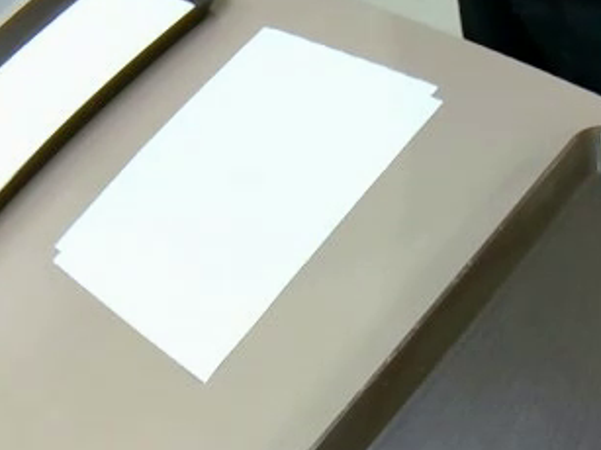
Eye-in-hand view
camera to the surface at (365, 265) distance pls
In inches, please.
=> 20.6 in
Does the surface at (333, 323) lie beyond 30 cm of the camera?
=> yep
